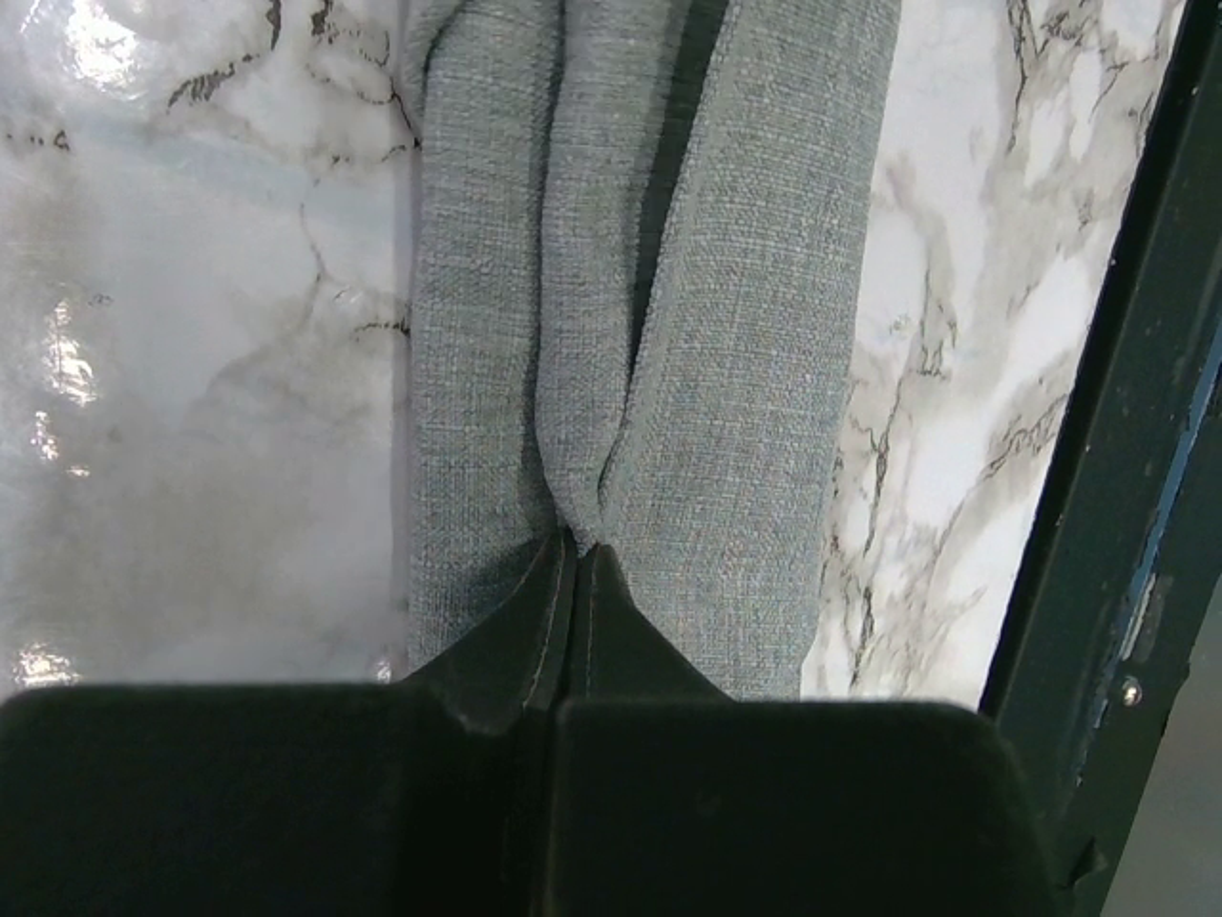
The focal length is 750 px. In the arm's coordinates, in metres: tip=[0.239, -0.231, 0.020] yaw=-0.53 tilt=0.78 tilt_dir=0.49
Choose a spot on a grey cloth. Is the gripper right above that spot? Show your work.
Grey cloth: at (631, 381)
Spot straight below the gripper: (567, 549)
Error right in the image ~ 0.007 m
Error up in the image ~ 0.037 m
Image right, in the arm's axes = (cos(yaw), sin(yaw)) = (cos(-0.53), sin(-0.53)) = (0.863, -0.506)
Image up, in the arm's axes = (-sin(yaw), cos(yaw)) = (0.506, 0.863)
Move = error right * image right + error up * image up = 0.007 * (0.863, -0.506) + 0.037 * (0.506, 0.863) = (0.025, 0.028) m
Target = tip + move = (0.239, -0.231) + (0.025, 0.028) = (0.264, -0.203) m
Length of the move = sqrt(0.025**2 + 0.028**2) = 0.038 m
Lined up (within 0.02 m)? 0.038 >= 0.02, so no
